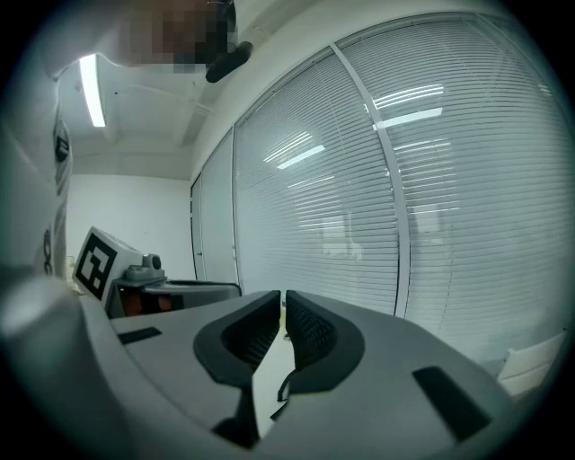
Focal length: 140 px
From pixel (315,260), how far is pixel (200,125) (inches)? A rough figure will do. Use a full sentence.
The segment joining pixel (315,260) and pixel (200,125) has a length of 136 inches.
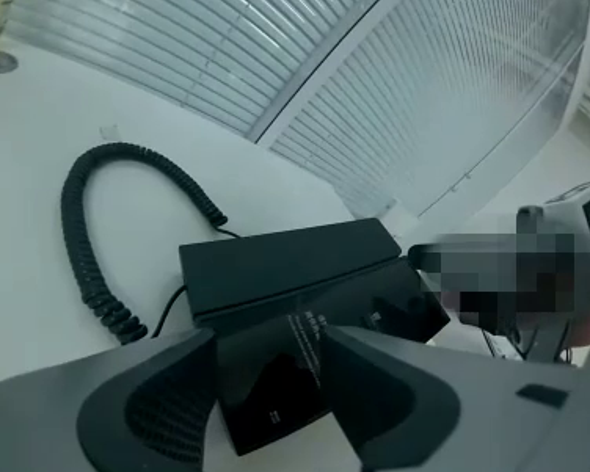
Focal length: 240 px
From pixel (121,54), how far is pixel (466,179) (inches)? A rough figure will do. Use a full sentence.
The segment joining pixel (121,54) and pixel (466,179) has a length of 59 inches.
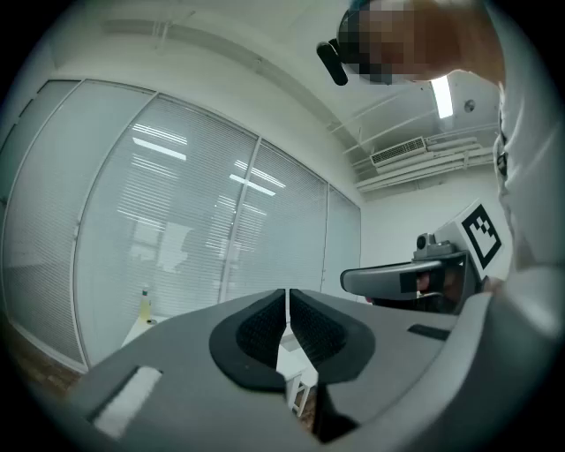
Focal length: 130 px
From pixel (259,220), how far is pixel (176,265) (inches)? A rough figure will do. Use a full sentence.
The segment joining pixel (259,220) and pixel (176,265) has a length of 28 inches.
